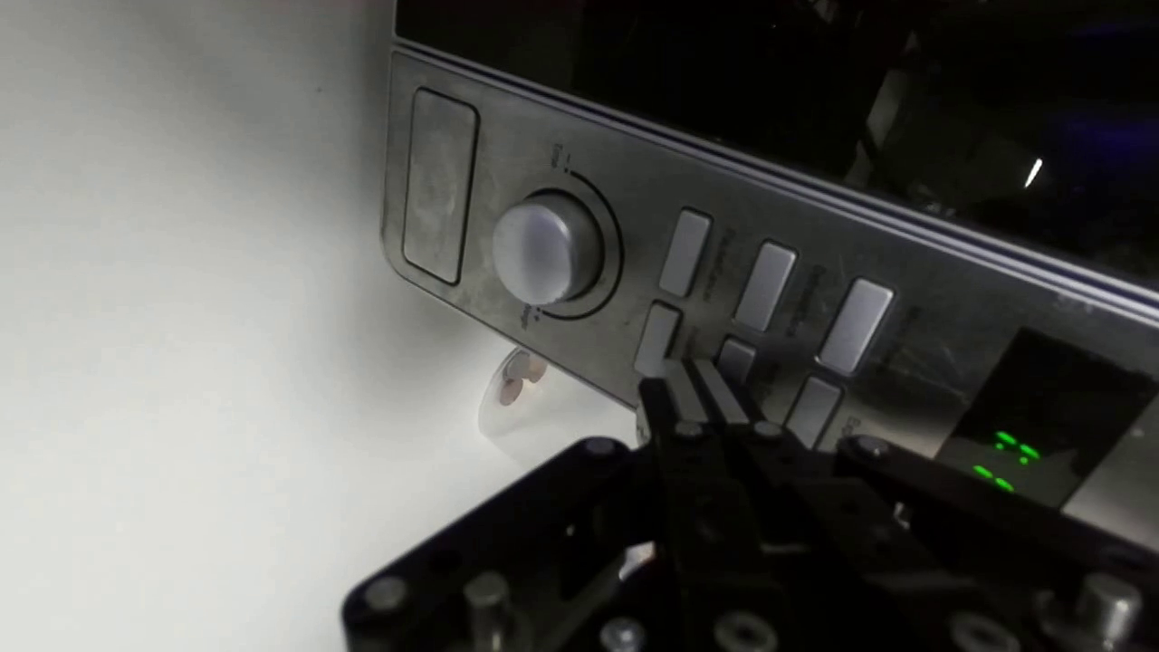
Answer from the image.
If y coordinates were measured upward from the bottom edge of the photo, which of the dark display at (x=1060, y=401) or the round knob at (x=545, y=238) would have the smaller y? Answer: The dark display
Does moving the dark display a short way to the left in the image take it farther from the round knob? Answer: No
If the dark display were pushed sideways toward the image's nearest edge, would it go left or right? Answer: Right
